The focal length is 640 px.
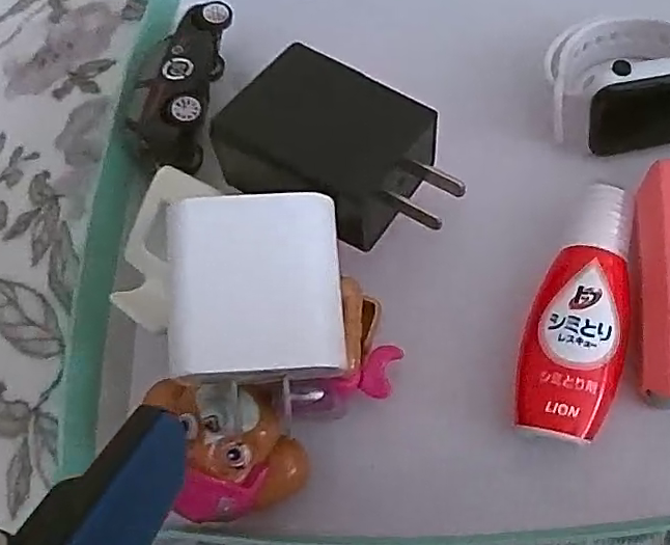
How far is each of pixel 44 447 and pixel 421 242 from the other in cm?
15.7

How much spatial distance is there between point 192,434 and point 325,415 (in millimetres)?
43

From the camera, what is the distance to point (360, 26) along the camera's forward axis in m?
0.242

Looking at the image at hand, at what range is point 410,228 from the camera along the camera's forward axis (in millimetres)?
203

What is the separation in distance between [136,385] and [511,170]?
0.478 feet

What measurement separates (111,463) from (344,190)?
0.303 feet

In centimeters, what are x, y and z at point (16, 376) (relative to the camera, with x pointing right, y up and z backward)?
(-12.8, -4.2, -23.1)

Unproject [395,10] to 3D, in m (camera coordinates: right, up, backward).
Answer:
(0.022, 0.104, -0.240)

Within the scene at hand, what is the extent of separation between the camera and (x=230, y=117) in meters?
0.172

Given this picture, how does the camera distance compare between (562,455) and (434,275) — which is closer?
(562,455)

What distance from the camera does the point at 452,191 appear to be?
18.2 cm

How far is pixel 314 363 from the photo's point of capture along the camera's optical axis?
14.4 centimetres

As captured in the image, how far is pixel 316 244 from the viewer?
151 mm

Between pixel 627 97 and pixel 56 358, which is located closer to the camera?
pixel 627 97

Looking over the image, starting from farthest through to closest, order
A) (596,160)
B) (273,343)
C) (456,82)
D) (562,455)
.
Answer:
(456,82), (596,160), (562,455), (273,343)

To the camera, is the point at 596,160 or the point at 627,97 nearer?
the point at 627,97

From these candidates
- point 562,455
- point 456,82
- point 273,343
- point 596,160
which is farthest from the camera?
point 456,82

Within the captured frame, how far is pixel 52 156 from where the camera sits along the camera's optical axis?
270 mm

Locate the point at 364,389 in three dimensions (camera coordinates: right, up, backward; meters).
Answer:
(0.008, -0.033, -0.177)

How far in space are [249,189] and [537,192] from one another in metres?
0.090

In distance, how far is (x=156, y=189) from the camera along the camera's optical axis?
0.650 ft

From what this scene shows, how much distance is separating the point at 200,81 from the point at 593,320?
0.150 metres

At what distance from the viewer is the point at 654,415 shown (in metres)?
0.161
